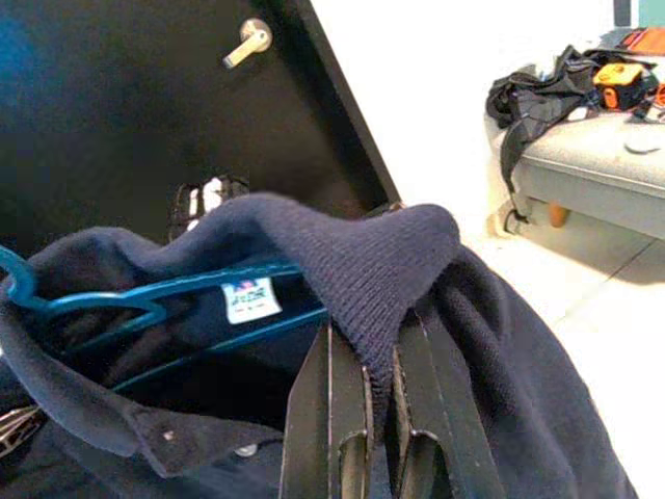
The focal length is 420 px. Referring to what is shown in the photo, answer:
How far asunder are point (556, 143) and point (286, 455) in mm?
1059

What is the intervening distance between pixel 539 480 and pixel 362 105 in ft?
3.110

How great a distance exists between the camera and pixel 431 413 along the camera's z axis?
0.224ft

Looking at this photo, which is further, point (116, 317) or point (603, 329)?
point (603, 329)

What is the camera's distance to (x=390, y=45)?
94.6cm

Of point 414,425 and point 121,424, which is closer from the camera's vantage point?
point 414,425

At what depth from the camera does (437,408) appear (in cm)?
6.9

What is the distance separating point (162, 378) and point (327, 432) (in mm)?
126

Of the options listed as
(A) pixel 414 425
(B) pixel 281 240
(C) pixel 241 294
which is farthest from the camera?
(C) pixel 241 294

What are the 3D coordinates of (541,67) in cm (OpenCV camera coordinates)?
(50.8, -41.8, 100.4)

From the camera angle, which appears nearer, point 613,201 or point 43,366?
point 43,366

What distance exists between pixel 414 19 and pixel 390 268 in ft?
3.331

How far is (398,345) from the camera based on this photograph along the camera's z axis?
3.06 inches

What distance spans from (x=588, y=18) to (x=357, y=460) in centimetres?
144.7

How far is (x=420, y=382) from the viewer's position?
0.237ft

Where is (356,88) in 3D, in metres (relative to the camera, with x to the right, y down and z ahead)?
(0.061, -0.347, 0.956)

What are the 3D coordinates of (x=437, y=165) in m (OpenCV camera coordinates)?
(0.291, -0.205, 1.135)

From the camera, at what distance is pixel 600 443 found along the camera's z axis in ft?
0.458

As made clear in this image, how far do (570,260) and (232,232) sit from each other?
1.214 metres

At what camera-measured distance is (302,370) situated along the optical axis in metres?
0.075

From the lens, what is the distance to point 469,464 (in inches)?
2.47

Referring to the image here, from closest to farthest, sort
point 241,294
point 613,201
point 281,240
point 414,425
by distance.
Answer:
point 414,425
point 281,240
point 241,294
point 613,201

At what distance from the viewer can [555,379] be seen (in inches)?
5.19
